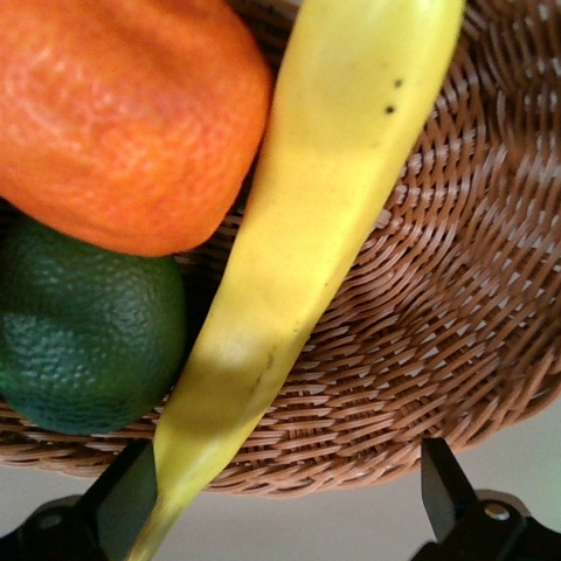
Reading the photo as a north-up map, which of the orange fruit at (x=106, y=117) or the banana would you reach first when walking in from its northern edge? Return JSON.
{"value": "the orange fruit"}
From the camera's angle, does the banana head right if it's pushed away from the dark green fruit at (x=83, y=333)? Return JSON.
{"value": "yes"}
If the orange fruit at (x=106, y=117) were exchanged with the banana, would the orange fruit at (x=106, y=117) have to travel leftward in the camera's view? Return JSON.
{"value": "no"}
Reading the image from its top edge downward, does the orange fruit at (x=106, y=117) come after the banana? Return JSON.
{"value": "no"}
If you ran a tape measure from the lens to each object, which of the orange fruit at (x=106, y=117) or the dark green fruit at (x=83, y=333) would give the smaller reading? Return JSON.
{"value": "the orange fruit"}
To extend this photo's scene beyond the gripper, continuing away from the dark green fruit at (x=83, y=333), should I add canvas on the left or right edge? Return JSON.
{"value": "right"}
